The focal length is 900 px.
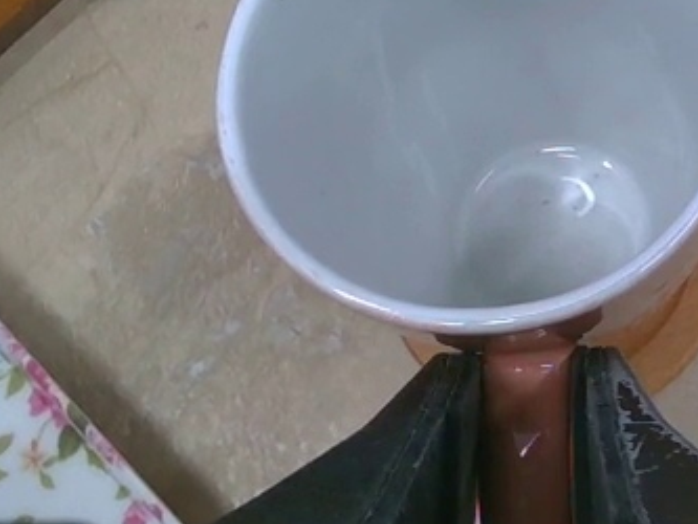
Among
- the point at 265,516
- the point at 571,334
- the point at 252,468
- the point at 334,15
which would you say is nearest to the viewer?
the point at 265,516

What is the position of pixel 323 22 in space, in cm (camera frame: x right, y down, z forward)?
(-0.4, -4.1, 15.6)

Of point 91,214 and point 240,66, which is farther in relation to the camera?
point 91,214

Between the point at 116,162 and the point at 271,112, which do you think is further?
the point at 116,162

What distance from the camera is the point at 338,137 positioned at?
165mm

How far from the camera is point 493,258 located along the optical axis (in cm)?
20.8

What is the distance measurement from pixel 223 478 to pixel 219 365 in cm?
2.9

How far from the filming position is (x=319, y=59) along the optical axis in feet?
0.520

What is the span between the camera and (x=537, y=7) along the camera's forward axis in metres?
0.169

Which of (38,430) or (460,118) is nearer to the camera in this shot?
(460,118)

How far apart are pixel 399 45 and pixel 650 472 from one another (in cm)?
10.6

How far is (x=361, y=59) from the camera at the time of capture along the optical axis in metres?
0.166

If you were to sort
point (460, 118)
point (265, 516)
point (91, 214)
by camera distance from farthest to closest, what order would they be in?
point (91, 214)
point (460, 118)
point (265, 516)

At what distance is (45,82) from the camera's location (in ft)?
0.967

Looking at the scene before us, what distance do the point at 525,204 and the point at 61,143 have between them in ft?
0.478

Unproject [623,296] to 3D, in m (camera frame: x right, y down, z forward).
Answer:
(0.038, 0.005, 0.122)

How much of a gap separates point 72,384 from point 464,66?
145 millimetres

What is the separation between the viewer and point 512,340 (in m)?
0.132

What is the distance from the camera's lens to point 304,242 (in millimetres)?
141

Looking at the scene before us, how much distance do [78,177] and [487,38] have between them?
148 millimetres

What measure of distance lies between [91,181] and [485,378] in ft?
0.577

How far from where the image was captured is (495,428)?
13.5cm

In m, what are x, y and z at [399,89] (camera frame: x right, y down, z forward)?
(0.010, -0.034, 0.177)
